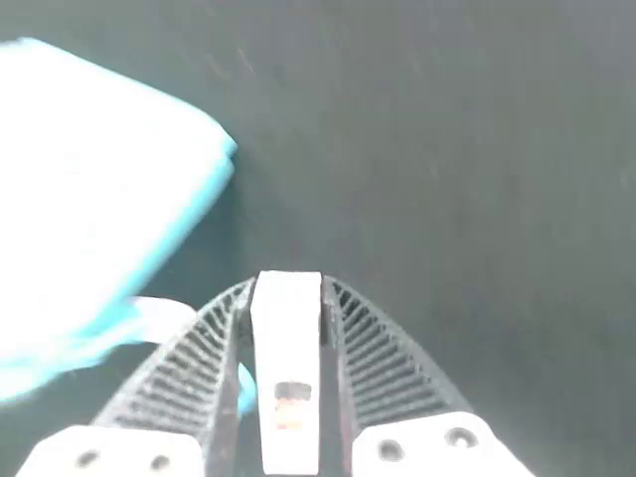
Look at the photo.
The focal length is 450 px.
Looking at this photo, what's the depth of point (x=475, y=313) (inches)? approximately 10.9 in
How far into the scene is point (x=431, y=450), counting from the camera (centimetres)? approximately 7.6 cm
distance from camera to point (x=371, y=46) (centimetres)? approximately 33.1 cm
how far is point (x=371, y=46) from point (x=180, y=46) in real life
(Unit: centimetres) approximately 13.7 cm
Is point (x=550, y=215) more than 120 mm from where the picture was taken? yes
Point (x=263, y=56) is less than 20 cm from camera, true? no
